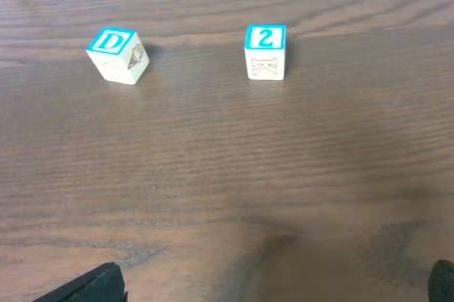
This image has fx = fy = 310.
the white cube at <116, 51> breadth ... 40 millimeters.
